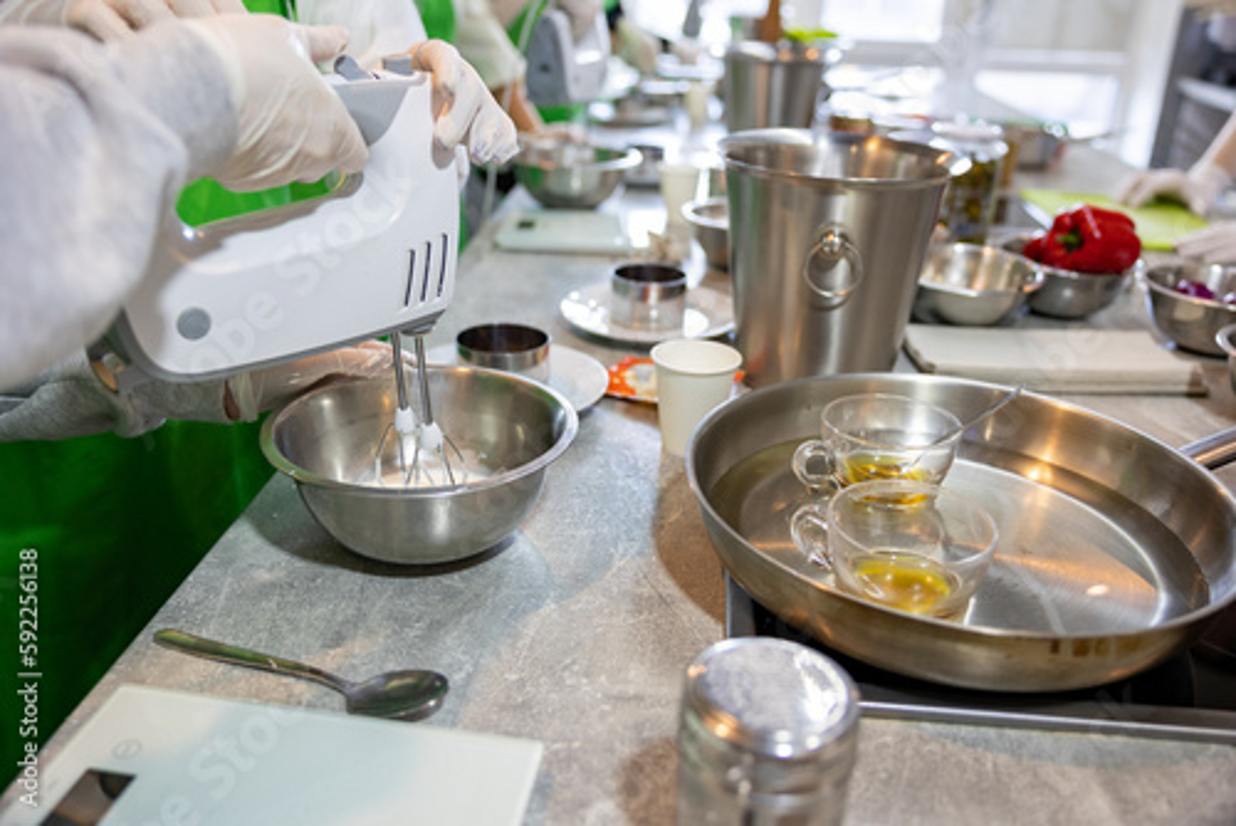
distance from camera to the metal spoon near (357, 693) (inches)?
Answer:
The depth is 29.1 inches.
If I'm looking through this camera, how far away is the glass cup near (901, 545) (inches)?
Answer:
Estimated at 32.2 inches.
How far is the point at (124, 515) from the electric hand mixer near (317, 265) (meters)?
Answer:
0.451 meters or so.
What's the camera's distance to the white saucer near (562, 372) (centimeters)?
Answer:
Roughly 111.8 centimeters.
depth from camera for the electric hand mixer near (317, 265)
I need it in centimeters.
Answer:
Looks like 70.1 centimeters.
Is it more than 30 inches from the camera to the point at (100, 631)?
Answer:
yes
